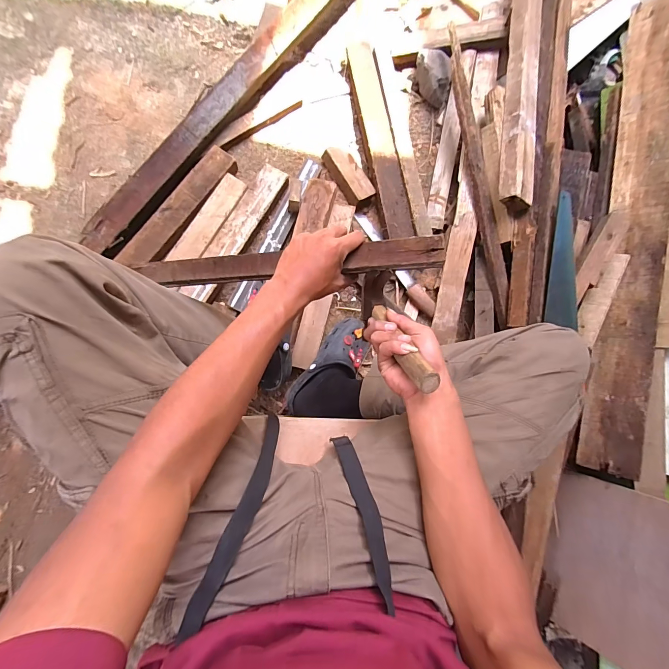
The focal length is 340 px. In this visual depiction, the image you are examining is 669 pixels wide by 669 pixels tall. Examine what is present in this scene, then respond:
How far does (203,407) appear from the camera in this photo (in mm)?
297

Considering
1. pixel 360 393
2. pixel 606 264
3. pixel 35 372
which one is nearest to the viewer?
pixel 35 372

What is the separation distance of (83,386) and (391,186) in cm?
74.2

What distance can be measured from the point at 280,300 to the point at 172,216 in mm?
512

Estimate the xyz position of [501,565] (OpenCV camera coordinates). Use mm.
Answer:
(166, 230, 339)

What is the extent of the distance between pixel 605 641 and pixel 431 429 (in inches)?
27.84

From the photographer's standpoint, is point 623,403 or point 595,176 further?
point 595,176

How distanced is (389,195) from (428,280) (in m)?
0.223

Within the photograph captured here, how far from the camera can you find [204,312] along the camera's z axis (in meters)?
0.531

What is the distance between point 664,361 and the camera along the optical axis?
2.216 feet

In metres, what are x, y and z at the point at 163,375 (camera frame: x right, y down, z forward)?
(-0.181, 0.044, 0.362)

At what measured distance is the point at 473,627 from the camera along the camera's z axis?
32.9cm

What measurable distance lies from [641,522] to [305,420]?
659 mm

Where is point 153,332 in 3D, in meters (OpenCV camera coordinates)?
(-0.206, -0.003, 0.389)

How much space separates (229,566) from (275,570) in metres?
0.052

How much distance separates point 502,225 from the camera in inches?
29.83

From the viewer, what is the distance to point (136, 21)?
0.841m

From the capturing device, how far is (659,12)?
746mm

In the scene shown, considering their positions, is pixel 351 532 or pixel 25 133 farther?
pixel 25 133

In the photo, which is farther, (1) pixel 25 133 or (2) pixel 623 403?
(1) pixel 25 133

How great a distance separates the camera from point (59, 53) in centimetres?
80.6

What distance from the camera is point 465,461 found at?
1.251ft

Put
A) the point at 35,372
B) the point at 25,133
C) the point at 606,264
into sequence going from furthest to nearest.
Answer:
the point at 25,133
the point at 606,264
the point at 35,372
